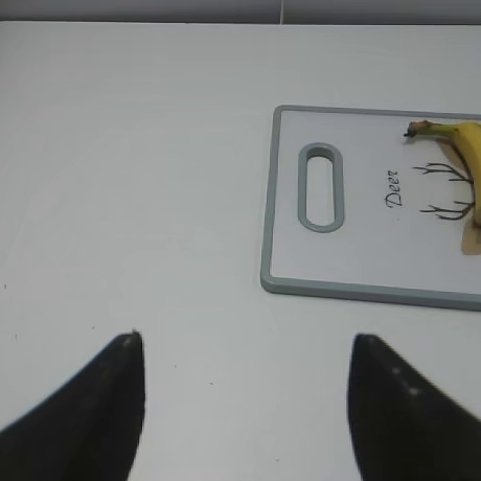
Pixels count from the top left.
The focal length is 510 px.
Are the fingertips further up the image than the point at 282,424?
yes

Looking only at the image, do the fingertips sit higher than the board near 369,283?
no

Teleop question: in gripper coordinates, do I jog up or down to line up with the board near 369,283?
down

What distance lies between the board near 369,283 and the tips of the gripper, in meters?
0.296

